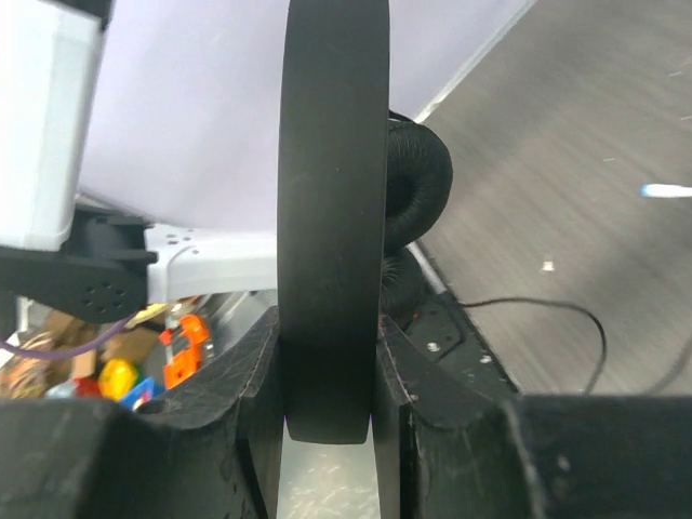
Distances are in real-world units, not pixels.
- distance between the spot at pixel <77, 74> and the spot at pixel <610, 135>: 50 centimeters
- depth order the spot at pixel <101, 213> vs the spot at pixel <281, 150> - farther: The spot at pixel <101, 213>
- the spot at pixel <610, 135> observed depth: 50 centimeters
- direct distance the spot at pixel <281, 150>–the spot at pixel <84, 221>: 37 centimeters
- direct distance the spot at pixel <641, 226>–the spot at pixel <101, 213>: 50 centimeters
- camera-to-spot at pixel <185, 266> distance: 42 centimeters
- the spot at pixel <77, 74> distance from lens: 29 centimeters
